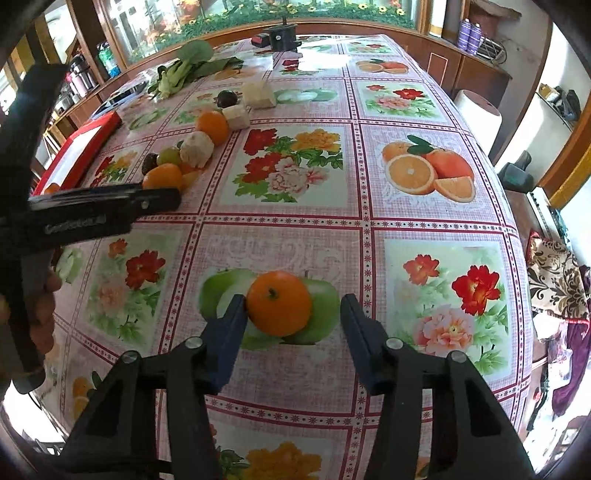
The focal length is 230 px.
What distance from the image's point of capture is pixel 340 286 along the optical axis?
0.428 ft

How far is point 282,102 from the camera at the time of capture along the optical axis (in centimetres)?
23.2

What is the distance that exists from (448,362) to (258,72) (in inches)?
16.20

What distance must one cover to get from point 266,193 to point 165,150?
0.395 ft

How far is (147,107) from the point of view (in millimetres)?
293

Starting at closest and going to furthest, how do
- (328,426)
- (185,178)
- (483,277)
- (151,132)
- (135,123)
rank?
(328,426)
(483,277)
(185,178)
(151,132)
(135,123)

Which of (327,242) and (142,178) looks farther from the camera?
(142,178)

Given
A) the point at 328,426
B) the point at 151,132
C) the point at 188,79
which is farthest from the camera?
the point at 188,79

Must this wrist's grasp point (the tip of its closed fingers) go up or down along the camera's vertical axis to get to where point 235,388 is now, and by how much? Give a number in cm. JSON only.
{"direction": "down", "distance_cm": 4.5}

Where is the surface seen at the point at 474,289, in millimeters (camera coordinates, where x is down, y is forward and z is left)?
(30, 111, -118)

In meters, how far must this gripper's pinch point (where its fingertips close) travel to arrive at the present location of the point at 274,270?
0.026

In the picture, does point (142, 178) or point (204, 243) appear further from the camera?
point (142, 178)

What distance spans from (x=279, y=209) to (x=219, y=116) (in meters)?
0.114

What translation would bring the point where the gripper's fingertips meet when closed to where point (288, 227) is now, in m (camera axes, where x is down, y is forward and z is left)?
(-0.047, 0.023, 0.004)

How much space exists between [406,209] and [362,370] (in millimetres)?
118

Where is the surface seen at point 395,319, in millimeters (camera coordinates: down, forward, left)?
(43, 116, -58)

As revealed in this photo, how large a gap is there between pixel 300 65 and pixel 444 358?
0.413 meters

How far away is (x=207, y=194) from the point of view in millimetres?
175

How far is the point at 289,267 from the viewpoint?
0.140m

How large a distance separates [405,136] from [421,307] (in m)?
0.158

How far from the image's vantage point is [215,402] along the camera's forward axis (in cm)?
10.2

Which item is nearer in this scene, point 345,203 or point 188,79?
point 345,203

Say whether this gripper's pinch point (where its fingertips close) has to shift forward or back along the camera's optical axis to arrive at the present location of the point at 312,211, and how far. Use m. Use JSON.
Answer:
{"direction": "forward", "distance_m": 0.027}

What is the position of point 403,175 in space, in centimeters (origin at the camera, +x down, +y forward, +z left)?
(-5.4, 16.0, -8.8)

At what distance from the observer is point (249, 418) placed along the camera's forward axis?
0.317ft

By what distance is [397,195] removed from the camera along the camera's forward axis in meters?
0.153

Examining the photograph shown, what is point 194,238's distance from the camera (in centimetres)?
15.7
